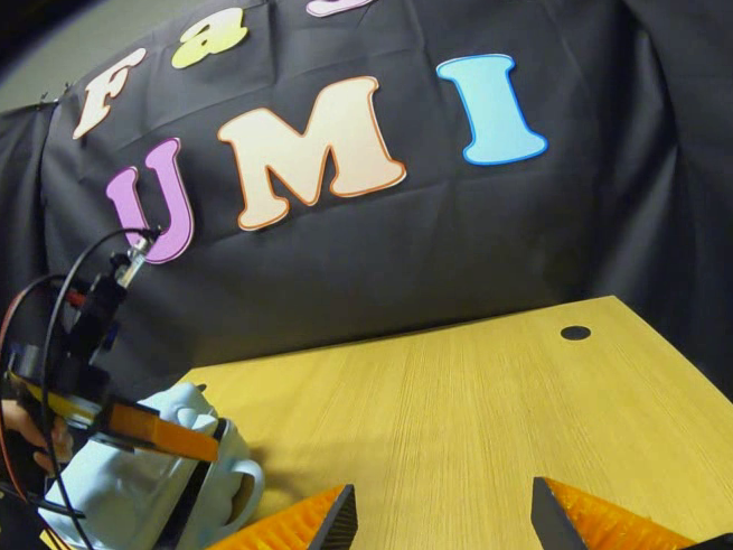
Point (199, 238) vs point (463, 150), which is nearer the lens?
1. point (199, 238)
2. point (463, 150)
2
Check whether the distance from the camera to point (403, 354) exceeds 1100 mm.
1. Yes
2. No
2
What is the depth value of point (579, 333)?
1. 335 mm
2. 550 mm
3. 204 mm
2
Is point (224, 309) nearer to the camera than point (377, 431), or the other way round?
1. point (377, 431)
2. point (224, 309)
1
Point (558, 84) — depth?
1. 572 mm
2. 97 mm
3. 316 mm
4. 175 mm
1
